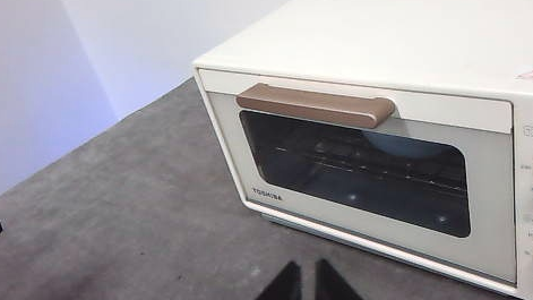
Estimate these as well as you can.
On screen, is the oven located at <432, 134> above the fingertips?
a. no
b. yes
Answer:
b. yes
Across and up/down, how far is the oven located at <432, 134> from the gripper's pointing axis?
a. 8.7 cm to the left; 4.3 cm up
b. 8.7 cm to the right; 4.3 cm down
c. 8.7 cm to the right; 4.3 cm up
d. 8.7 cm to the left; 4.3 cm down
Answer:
b. 8.7 cm to the right; 4.3 cm down
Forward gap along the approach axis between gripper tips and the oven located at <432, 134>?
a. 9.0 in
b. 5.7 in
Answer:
a. 9.0 in
